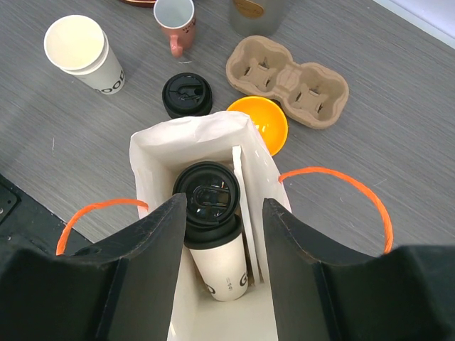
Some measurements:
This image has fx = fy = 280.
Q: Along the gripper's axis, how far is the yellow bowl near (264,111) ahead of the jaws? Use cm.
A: 30.8 centimetres
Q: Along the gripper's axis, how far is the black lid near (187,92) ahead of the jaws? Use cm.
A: 33.9 centimetres
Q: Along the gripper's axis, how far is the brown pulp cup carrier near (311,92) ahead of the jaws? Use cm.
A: 36.1 centimetres
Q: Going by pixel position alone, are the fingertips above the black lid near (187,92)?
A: no
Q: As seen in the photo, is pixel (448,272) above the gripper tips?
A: no
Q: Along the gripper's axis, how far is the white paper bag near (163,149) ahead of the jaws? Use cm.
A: 11.2 centimetres
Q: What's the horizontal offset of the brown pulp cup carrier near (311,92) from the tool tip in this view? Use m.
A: right 0.156 metres
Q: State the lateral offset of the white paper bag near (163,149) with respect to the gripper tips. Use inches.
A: left 2.5 inches
